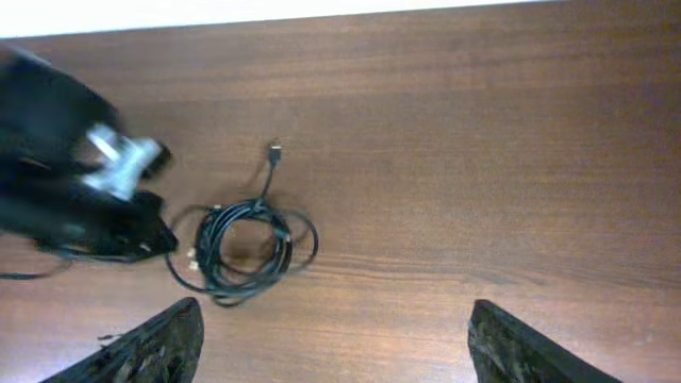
Guess how far pixel (199, 346) is from the lens. Answer in millimeters. -> 95 mm
Guess how far pixel (343, 328) is from the lens. Answer in millimeters. -> 449 mm
Guess how far pixel (183, 87) is from the lens. Answer in millimeters. -> 578 mm
Guess how far pixel (502, 343) is from the lens. Answer in millimeters. -> 76 mm
Guess how far pixel (626, 351) is from the lens. Answer in millimeters. -> 403 mm
Guess how far pixel (533, 136) is from the lens. Answer in millimeters. -> 480 mm
Estimate the true distance between pixel (343, 328) and pixel (199, 346). Answer in millimeters. -> 382 mm
